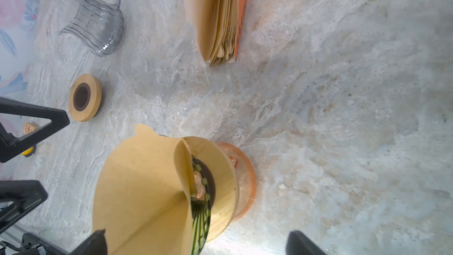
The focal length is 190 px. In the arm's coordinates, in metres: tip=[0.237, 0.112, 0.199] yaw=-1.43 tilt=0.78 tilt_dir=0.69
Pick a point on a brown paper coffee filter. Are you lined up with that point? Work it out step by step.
Brown paper coffee filter: pixel (145, 184)
Where the gripper would land if lowered straight down: (261, 193)
Offset right in the picture ≈ -0.077 m
Offset up in the picture ≈ 0.019 m
Picture right, in the arm's axes = (cos(yaw), sin(yaw)) = (cos(-1.43), sin(-1.43)) = (0.140, -0.990)
Picture up, in the arm's axes = (-sin(yaw), cos(yaw)) = (0.990, 0.140)
Move = offset right × picture right + offset up × picture up = -0.077 × (0.140, -0.990) + 0.019 × (0.990, 0.140) = (0.008, 0.079) m
New position = tip + move = (0.237, 0.112) + (0.008, 0.079) = (0.245, 0.191) m
Length of the move = √(0.008² + 0.079²) = 0.079 m
Lined up (within 0.02 m)? 0.079 ≥ 0.02, so no
